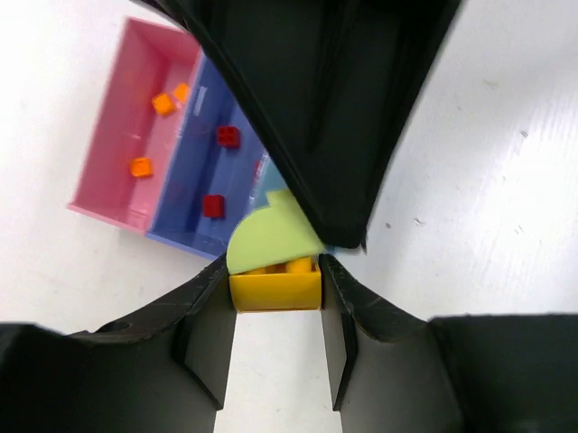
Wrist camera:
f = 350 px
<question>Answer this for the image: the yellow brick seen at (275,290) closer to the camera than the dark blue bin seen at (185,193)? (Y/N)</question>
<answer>Y.</answer>
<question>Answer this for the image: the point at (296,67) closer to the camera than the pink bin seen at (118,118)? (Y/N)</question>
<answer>Y.</answer>
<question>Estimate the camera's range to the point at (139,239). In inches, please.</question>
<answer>14.1</answer>
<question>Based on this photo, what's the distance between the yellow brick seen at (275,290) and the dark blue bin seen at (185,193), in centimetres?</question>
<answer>22.2</answer>
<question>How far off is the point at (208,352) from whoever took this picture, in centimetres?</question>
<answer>9.3</answer>
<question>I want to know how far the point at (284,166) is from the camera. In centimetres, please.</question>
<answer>9.9</answer>
